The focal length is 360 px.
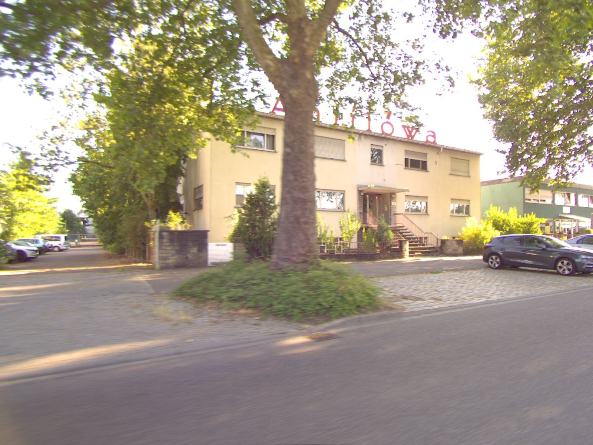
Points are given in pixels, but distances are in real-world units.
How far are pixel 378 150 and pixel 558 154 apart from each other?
11.1 m

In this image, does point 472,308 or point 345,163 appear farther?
point 345,163

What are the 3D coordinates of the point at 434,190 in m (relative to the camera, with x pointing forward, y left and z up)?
(28.09, -10.80, 2.44)

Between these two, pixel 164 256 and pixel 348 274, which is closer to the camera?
pixel 348 274

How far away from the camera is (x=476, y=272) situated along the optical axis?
13.5m

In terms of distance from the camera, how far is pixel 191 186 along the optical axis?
76.3ft

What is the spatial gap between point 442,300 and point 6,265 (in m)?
8.35

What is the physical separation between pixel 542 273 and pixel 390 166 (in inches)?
568

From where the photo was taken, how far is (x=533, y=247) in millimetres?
13641

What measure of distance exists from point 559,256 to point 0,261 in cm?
1574

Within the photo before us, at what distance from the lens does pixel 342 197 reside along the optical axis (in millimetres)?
23995

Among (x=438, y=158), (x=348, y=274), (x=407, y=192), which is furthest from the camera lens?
(x=438, y=158)

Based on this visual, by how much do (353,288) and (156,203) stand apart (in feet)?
55.3

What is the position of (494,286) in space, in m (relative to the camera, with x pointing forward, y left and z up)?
(10.32, -5.74, -1.78)

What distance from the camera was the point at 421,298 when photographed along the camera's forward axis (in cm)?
833

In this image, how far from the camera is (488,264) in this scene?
1515cm

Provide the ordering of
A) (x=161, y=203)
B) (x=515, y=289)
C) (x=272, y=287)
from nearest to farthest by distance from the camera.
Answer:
(x=272, y=287) → (x=515, y=289) → (x=161, y=203)

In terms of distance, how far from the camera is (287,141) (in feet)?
25.6

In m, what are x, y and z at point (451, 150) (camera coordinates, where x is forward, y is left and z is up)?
(29.13, -12.56, 5.65)

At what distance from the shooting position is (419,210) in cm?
2734

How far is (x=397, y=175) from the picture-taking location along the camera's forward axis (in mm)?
26310

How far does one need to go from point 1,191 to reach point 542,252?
15788 mm

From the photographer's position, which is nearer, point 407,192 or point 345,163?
point 345,163
